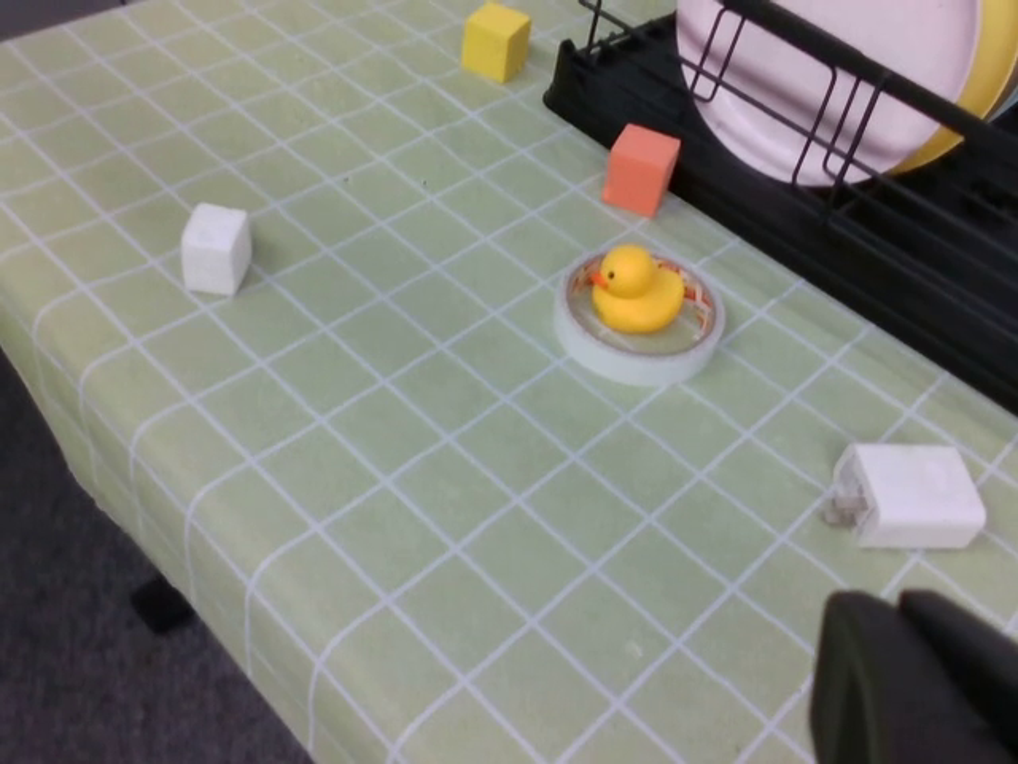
Looking at the white charger, how wide is it in metres? Digits only.
Answer: 0.048
Can you estimate how long the white charger is in metres? Digits only.
Answer: 0.068
